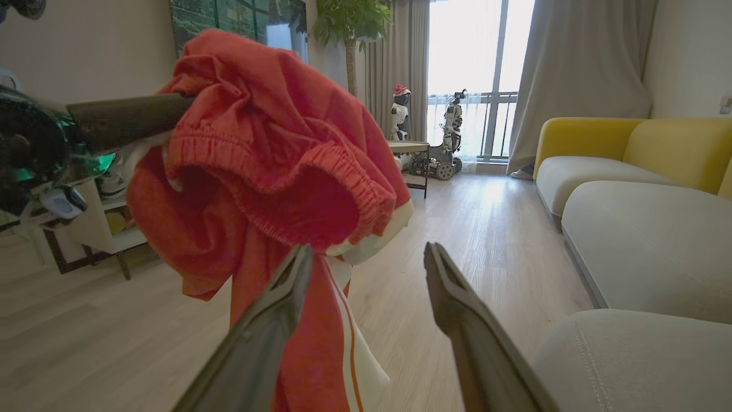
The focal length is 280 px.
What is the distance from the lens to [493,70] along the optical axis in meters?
3.376

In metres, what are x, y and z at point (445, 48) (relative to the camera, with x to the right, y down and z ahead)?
(0.991, -1.916, 3.475)

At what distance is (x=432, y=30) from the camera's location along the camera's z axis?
11.411ft

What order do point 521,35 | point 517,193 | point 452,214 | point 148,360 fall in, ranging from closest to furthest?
point 148,360, point 452,214, point 517,193, point 521,35

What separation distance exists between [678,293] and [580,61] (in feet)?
9.963

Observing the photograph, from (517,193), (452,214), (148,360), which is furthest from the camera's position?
(517,193)

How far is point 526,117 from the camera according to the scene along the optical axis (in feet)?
9.607

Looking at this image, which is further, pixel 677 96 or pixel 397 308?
pixel 677 96

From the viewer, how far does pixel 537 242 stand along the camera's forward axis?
150.4cm

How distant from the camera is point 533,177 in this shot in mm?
2652

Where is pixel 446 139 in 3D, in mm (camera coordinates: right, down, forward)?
(916, -725, 3159)

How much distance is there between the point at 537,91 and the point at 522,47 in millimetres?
748

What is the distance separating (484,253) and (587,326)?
39.74 inches

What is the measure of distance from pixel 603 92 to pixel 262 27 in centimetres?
308.4

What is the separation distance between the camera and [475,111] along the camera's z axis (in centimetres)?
350.7

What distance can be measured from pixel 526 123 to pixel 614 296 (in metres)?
2.581

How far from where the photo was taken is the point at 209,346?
82.5 cm

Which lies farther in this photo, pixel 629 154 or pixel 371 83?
pixel 371 83

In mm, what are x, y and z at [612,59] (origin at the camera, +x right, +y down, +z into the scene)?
(2319, -1359, 2572)

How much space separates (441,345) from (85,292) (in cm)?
138.3

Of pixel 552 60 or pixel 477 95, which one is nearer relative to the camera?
pixel 552 60

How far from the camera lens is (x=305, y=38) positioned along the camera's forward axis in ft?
8.771

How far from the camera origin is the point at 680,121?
61.00 inches
